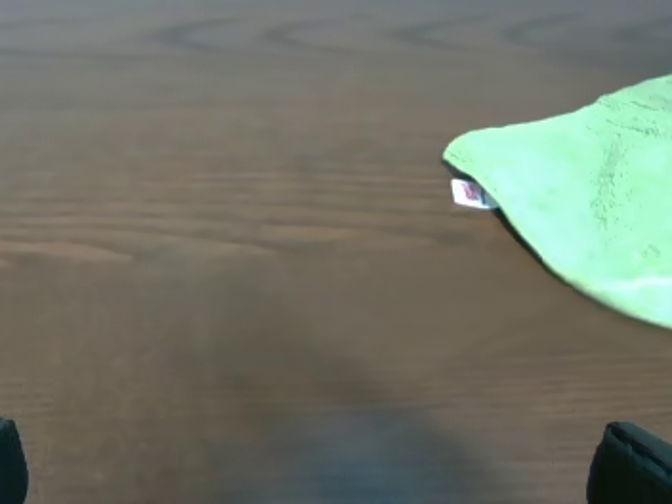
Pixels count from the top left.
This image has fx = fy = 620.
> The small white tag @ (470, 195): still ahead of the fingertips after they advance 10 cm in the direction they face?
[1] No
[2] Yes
2
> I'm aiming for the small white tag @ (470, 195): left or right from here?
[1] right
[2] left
1
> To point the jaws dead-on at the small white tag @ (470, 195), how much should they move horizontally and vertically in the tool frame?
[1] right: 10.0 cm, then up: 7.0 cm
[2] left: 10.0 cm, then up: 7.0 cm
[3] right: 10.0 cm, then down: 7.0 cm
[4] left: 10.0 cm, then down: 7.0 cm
3
